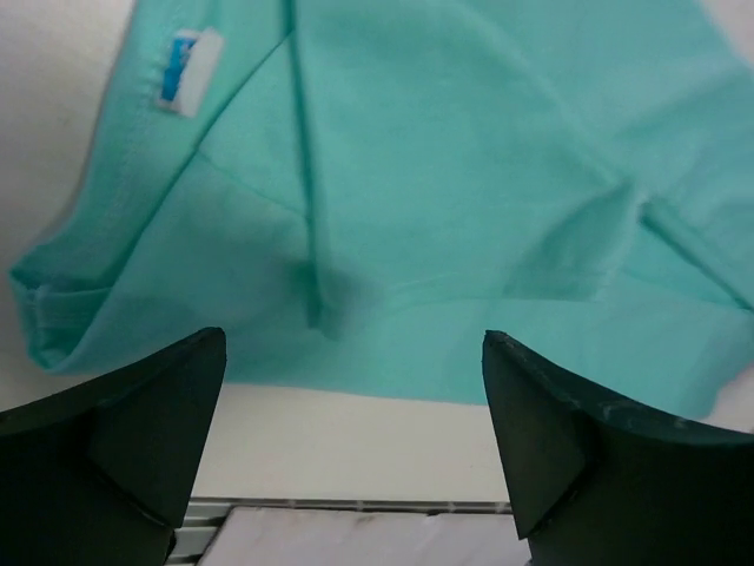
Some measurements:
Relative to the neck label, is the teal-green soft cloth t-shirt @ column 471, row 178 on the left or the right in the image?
Right

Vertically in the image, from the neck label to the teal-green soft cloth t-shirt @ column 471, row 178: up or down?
Down

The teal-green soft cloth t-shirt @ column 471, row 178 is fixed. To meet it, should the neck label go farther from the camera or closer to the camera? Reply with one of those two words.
Farther

